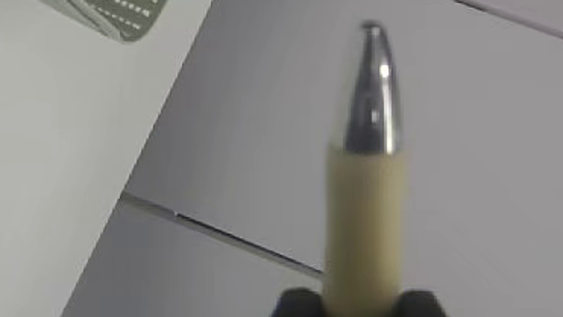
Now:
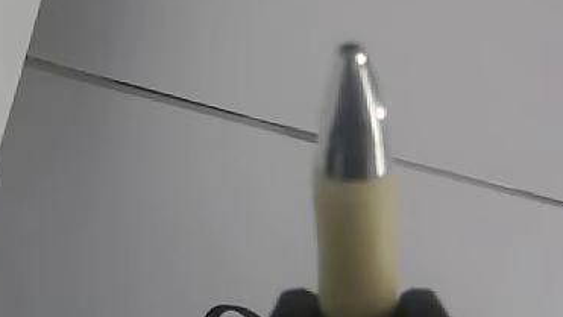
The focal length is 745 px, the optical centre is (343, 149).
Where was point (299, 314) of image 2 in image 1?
on the gripper
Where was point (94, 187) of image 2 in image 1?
out of view
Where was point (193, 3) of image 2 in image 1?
[278, 155]
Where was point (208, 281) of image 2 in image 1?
out of view
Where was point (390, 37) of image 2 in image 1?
[458, 203]
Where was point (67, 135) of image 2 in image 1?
[143, 266]
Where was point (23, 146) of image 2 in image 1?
[101, 272]
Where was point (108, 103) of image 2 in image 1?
[186, 240]
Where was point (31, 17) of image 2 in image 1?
[139, 155]
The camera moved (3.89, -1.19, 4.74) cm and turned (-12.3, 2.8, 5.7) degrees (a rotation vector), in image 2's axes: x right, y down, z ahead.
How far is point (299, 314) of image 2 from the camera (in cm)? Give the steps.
Same point in image 1: it moves with the camera, so can't triangulate
Depth by eye ~ 10.8 cm
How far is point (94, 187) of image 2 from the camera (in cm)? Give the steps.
Same point in image 1: out of view, so can't triangulate
Depth by eye ~ 92.8 cm
